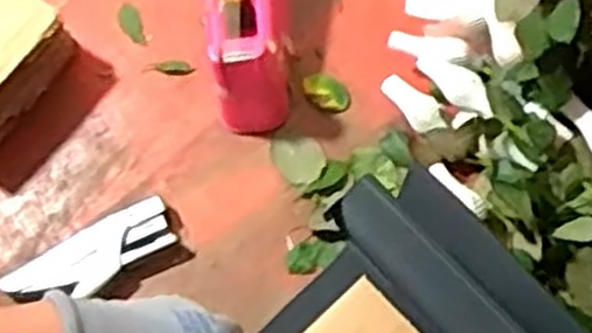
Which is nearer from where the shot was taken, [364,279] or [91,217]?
[364,279]

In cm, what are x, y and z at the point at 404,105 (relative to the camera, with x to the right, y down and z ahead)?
(9.7, -5.4, 80.2)

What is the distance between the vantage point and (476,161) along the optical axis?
767 millimetres

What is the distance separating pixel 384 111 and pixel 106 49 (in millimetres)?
270

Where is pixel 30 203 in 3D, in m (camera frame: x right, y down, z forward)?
(-0.235, 0.033, 0.816)

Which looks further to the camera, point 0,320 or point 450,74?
point 450,74

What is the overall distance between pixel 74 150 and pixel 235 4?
201 millimetres

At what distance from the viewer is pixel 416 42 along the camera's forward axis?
790 mm

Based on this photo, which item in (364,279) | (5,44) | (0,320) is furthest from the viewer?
(5,44)

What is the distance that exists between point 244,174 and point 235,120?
0.05m

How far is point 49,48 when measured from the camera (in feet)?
2.62

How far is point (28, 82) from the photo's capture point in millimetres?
803

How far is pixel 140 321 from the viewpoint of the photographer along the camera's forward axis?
0.54 meters

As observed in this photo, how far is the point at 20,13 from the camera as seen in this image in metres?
0.79

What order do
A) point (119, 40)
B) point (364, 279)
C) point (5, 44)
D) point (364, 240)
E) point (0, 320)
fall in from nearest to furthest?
point (0, 320) < point (364, 240) < point (364, 279) < point (5, 44) < point (119, 40)

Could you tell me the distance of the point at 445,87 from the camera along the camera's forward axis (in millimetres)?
760

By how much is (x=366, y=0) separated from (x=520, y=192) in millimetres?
268

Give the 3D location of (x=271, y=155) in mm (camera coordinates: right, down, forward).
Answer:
(-22, -9, 808)

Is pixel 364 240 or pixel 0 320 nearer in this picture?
pixel 0 320

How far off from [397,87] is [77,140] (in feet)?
0.97

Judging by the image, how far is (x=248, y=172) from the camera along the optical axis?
0.80 meters

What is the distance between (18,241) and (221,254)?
181 mm

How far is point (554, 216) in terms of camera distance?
71.1 cm
